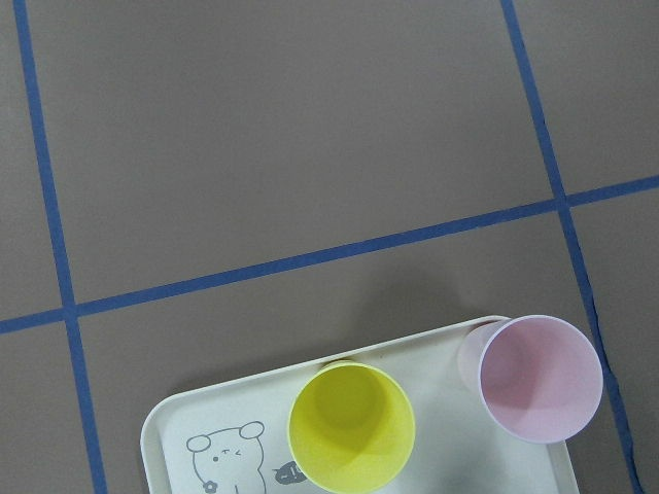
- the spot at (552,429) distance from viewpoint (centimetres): 29.8
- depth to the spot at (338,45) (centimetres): 39.7
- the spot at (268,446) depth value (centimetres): 36.5
